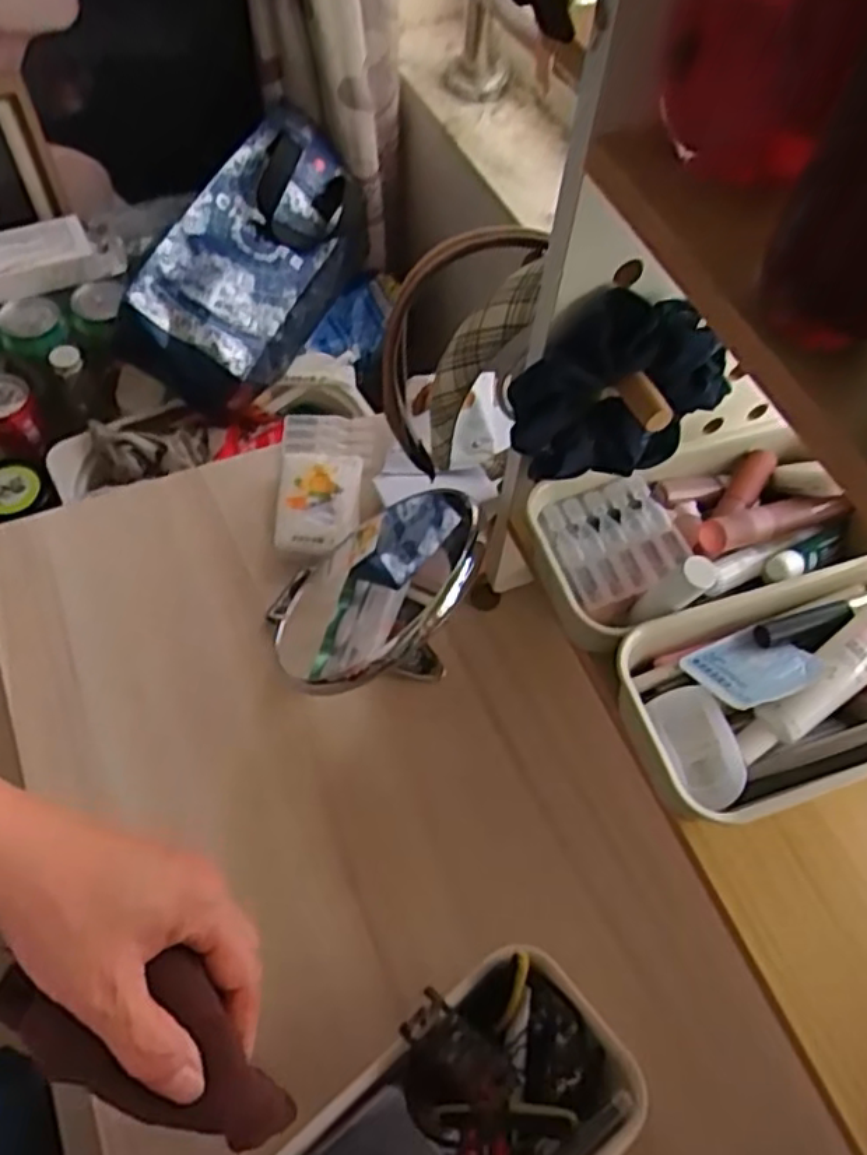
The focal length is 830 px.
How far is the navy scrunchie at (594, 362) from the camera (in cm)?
39.6
